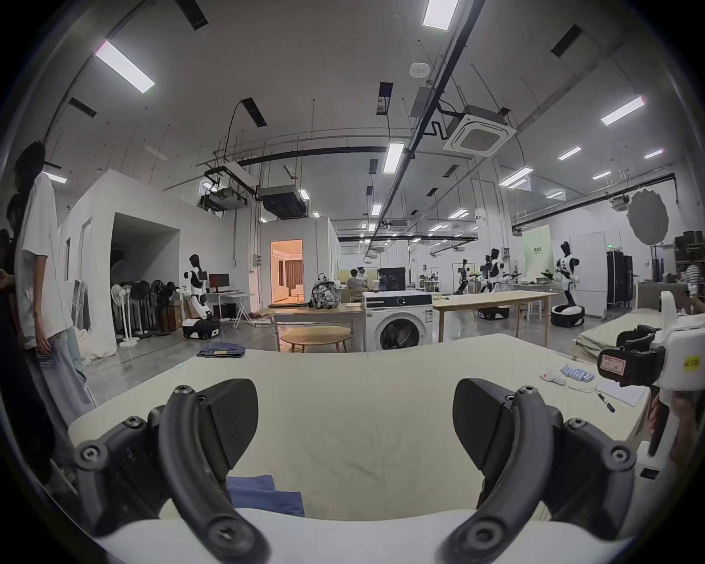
Where along the depth axis is point 321,243, counting from the camera? Answer: Around 6.67 meters.
Tell me how far it is between point 306,273 and point 321,243. Answer: About 1.07 meters.
Answer this for the image: point 256,346 closer to the camera than point 306,273? Answer: yes
Find the distance between point 207,323 and the camera. Answer: Estimated at 3.11 meters.
Point 365,103 — depth? Answer: I'd say 3.93 meters.
Which is farther from the spot the photo was taken from, point 503,136 or point 317,289? Answer: Farther: point 503,136
